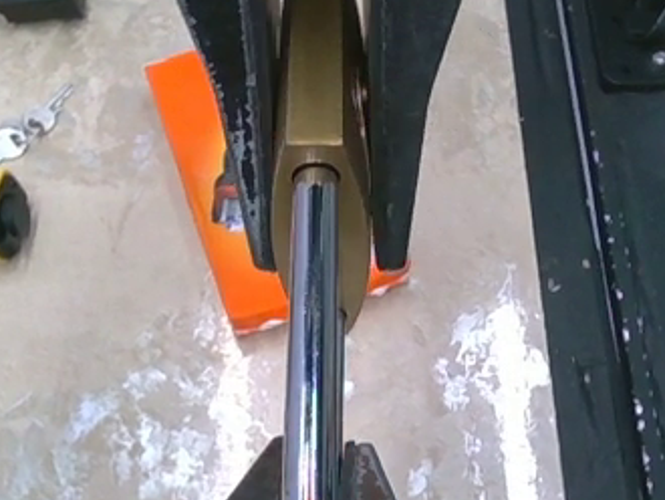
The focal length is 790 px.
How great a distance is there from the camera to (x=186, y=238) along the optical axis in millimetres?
446

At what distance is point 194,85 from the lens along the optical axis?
46.7cm

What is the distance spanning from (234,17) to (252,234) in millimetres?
41

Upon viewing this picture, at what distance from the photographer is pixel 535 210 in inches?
17.76

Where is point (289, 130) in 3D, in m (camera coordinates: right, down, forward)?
(-0.006, -0.018, 0.122)

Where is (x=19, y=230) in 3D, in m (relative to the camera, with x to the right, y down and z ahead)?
(-0.170, -0.009, 0.436)

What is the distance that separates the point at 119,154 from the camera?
0.47 m

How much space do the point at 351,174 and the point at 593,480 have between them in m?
0.31

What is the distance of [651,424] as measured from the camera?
386mm

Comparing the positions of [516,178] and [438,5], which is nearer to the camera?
[438,5]

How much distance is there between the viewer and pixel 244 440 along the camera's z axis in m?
0.39

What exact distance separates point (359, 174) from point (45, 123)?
1.325 feet

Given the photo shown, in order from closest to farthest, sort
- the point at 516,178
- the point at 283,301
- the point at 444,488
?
the point at 444,488
the point at 283,301
the point at 516,178

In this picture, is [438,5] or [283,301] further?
[283,301]

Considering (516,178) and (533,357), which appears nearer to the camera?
(533,357)

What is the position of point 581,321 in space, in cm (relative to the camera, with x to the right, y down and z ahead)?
(13.5, 3.9, 41.8)

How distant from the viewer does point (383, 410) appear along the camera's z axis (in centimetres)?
39.6

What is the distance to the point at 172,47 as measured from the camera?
0.51m

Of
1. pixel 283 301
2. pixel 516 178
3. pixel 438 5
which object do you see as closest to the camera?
pixel 438 5

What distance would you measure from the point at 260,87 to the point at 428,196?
0.33 meters

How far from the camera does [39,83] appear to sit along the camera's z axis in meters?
0.50

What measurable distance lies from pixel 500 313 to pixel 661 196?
0.12m

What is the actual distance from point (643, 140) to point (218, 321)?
270 millimetres
